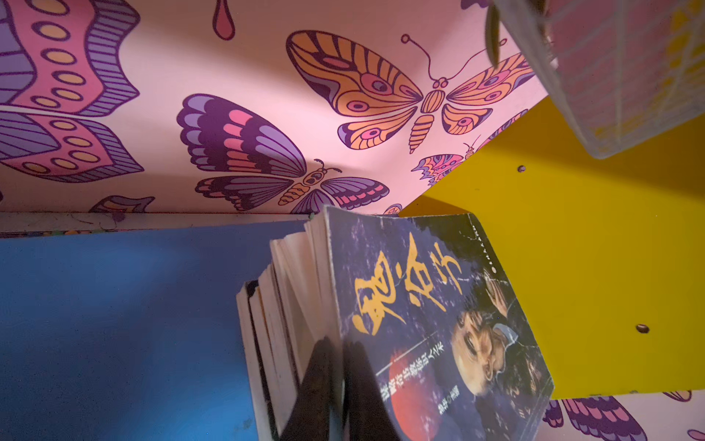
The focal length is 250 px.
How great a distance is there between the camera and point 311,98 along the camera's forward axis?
255mm

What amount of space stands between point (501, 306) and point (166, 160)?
1.103 ft

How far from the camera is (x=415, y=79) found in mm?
282

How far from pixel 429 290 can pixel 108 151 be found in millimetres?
292

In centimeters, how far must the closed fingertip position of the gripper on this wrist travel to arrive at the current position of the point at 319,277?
2.9

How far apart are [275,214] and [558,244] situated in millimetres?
347

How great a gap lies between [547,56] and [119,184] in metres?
0.34

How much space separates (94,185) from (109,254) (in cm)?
18.1

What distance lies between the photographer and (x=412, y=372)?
11.3cm

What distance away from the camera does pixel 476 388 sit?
14.0 cm

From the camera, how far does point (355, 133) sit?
0.32m

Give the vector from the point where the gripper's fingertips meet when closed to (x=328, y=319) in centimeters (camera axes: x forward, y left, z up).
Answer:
(0.0, 0.3, 1.4)

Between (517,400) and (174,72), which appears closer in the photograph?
(517,400)

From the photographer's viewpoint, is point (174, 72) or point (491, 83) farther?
point (491, 83)

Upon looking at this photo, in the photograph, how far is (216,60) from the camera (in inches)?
7.69

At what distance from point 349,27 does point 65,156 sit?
0.27 metres

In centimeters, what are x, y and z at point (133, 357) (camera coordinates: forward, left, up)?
(11.2, 9.3, -6.0)

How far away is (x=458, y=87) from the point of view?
320mm

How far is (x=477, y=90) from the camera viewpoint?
33.6 centimetres

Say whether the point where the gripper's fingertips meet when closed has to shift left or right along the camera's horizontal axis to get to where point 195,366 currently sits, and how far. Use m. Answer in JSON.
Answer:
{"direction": "left", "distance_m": 0.070}

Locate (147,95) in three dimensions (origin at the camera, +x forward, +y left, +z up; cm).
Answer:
(19.8, 15.3, 9.0)

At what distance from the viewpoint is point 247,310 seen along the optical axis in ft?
0.45

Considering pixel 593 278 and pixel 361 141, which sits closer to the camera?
pixel 593 278

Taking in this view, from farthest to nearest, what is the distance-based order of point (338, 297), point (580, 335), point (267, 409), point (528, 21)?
point (580, 335), point (267, 409), point (338, 297), point (528, 21)

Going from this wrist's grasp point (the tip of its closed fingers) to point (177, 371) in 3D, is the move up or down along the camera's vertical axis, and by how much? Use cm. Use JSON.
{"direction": "down", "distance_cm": 1.9}

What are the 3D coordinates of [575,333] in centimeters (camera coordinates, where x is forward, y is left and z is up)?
(19.0, -18.4, -8.5)

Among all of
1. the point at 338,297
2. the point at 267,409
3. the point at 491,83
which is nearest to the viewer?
the point at 338,297
